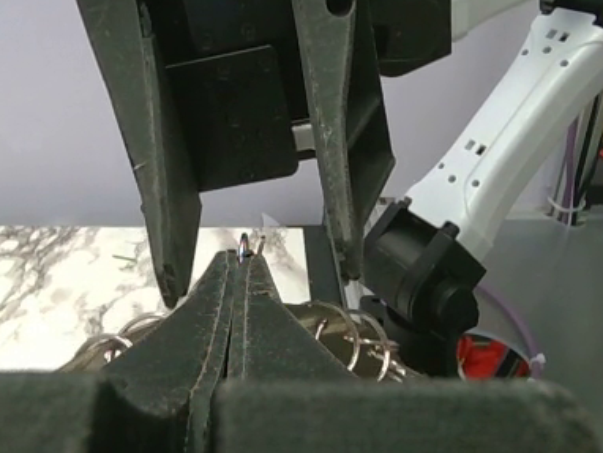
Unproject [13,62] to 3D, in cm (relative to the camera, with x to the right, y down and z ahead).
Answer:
(-32.9, -18.7, 67.7)

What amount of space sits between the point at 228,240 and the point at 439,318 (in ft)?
1.079

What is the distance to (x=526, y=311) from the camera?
0.627 m

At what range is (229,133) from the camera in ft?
0.723

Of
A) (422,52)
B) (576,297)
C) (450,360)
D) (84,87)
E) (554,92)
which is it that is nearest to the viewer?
(422,52)

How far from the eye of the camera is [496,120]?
0.461 m

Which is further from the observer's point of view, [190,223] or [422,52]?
[422,52]

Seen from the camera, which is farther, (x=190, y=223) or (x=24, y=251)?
(x=24, y=251)

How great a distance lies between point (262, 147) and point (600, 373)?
45.7cm

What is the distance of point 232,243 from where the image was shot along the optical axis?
71.8 centimetres

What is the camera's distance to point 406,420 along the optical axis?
0.033 m

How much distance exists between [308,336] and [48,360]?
507 millimetres

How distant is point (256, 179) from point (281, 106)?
30 millimetres

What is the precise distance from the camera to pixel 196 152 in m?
0.222

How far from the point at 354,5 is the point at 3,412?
17.2cm

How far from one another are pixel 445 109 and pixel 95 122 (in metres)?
0.423

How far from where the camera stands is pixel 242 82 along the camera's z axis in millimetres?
210

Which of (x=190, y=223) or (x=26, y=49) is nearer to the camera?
(x=190, y=223)

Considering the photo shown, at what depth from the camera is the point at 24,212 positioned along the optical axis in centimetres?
77.5

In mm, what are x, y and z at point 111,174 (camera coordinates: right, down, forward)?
(-237, -65, 756)

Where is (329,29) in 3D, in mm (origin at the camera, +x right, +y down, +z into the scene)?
(8, -58, 178)

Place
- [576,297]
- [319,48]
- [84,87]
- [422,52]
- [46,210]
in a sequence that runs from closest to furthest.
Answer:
[319,48] → [422,52] → [576,297] → [84,87] → [46,210]

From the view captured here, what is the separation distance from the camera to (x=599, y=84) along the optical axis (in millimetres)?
453
